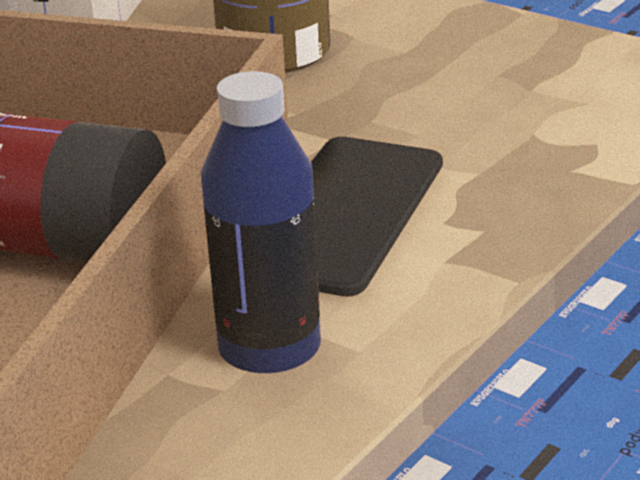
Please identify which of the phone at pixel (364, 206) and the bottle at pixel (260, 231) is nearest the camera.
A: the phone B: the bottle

B

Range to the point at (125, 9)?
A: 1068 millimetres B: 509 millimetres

A

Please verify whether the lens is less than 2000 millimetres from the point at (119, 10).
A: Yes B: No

A

